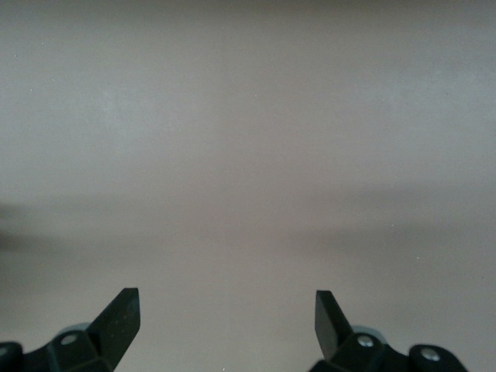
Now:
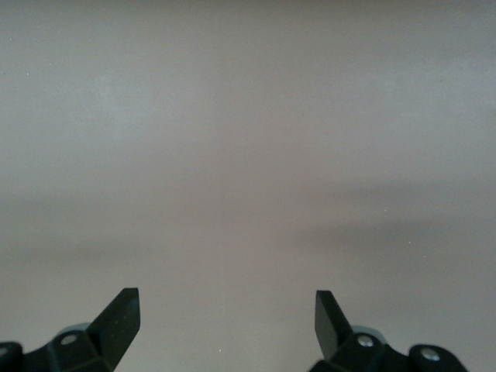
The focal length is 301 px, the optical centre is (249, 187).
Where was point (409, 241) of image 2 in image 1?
[417, 256]
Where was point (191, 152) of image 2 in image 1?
[194, 166]
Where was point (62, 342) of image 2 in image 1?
on the gripper
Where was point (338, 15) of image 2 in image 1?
[342, 29]
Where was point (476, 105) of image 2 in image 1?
[483, 118]
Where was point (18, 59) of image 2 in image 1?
[22, 75]
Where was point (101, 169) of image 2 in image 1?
[104, 184]
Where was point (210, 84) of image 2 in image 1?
[213, 99]
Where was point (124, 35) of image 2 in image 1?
[127, 50]
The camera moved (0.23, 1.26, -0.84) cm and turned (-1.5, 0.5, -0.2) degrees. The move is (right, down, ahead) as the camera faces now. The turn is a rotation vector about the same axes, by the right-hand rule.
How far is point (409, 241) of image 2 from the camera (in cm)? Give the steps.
Same point in image 1: (417, 256)
Lens distortion: small
Corrected for the turn = (417, 256) rotated by (1.5, -0.5, 0.2) degrees = (412, 248)
Parallax in y = 248 - 241 = 7 px, too small to triangulate
Depth by eye ~ 55.8 cm
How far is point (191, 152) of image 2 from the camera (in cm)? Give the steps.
Same point in image 1: (194, 166)
Lens distortion: small
Corrected for the turn = (194, 166) rotated by (1.5, -0.5, 0.2) degrees = (191, 158)
Parallax in y = 158 - 152 = 6 px, too small to triangulate
Depth by eye ~ 53.5 cm
